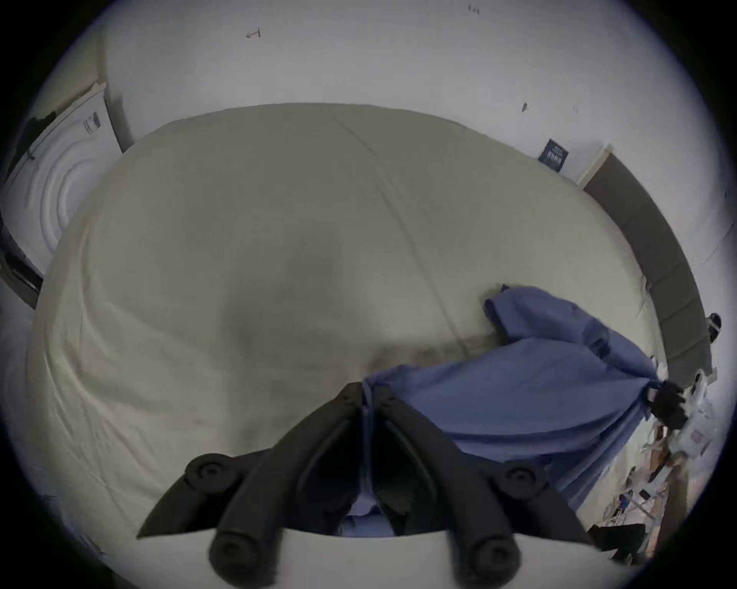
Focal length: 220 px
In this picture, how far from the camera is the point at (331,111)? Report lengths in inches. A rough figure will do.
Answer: 18 in
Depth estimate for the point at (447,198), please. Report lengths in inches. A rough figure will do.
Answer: 12 in
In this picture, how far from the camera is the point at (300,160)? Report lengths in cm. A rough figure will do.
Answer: 29 cm
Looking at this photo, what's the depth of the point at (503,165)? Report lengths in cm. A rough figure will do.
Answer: 45 cm
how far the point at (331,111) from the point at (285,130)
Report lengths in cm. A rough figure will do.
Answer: 20 cm
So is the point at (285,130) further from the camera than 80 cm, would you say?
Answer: no
